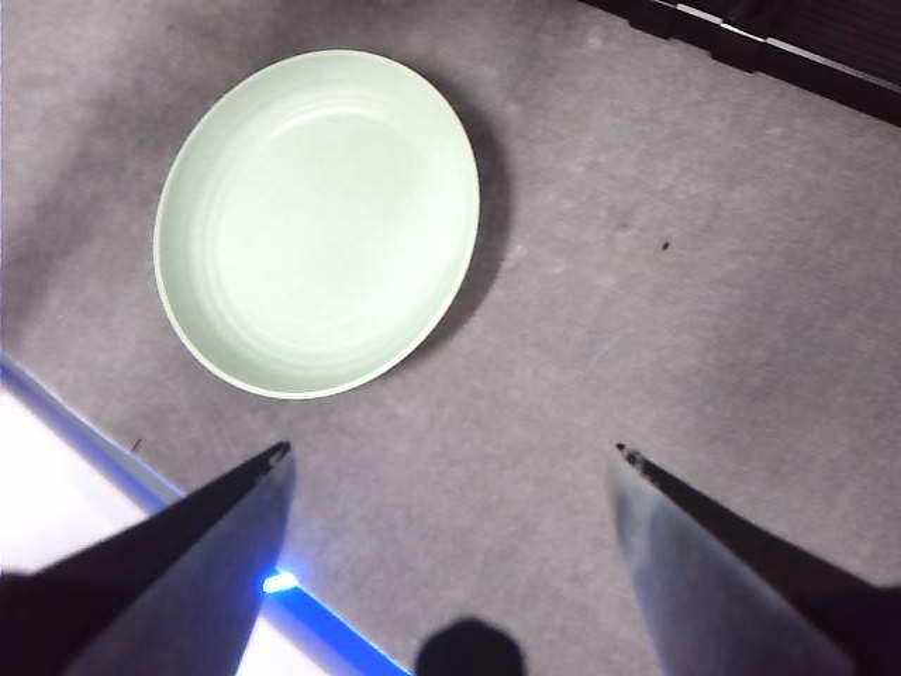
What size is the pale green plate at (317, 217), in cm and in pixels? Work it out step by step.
True size ≈ 20.0 cm
Opposite edges: (190, 351), (443, 98)
Size in pixels = √((443 - 190)² + (351 - 98)²) = 358 px
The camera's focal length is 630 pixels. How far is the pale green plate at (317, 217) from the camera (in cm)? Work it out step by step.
Depth = focal length × true size / size in pixels = 630 × 20.0 / 358 = 35.2 cm
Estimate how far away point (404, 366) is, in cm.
35.5
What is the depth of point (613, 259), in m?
0.331
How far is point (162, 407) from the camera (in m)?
0.391
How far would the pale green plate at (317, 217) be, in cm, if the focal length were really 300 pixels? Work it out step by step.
Depth = focal length × true size / size in pixels = 300 × 20.0 / 358 = 16.8 cm
